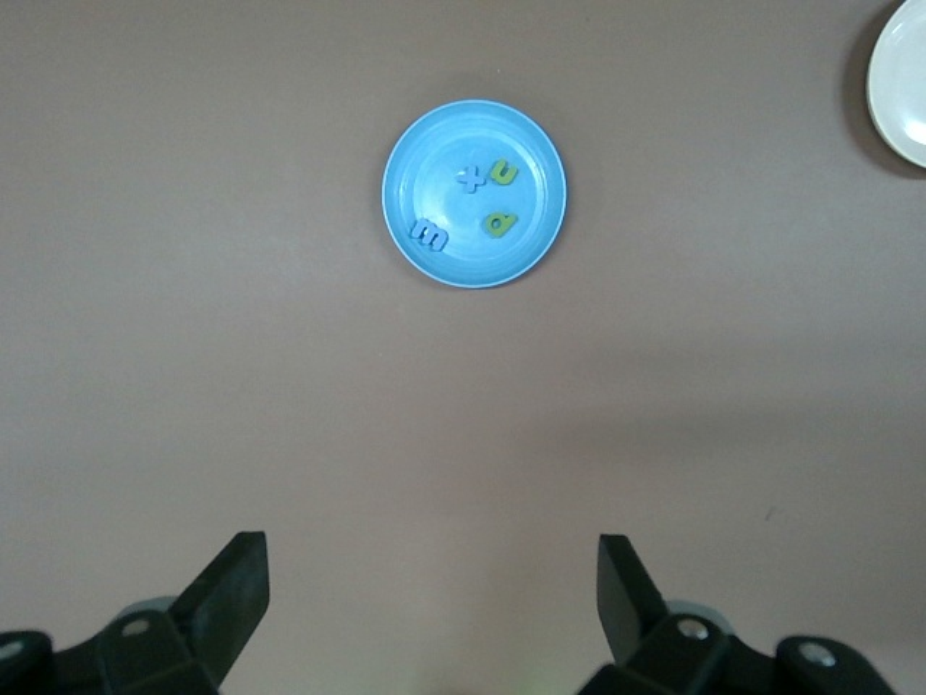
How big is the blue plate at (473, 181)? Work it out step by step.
Physical size ≈ 20.0 cm
Edge pixels: (433, 110), (516, 277)
Size in the image = √((516 − 433)² + (277 − 110)²) = 186 px
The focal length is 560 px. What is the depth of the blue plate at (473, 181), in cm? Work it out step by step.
Distance = focal length × physical size / size in the image = 560 × 20.0 / 186 = 60.2 cm
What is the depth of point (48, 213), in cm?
64.4
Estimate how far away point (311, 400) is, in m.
0.66
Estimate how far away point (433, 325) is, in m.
0.65
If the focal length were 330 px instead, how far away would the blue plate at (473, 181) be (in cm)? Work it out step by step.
Distance = focal length × physical size / size in the image = 330 × 20.0 / 186 = 35.5 cm
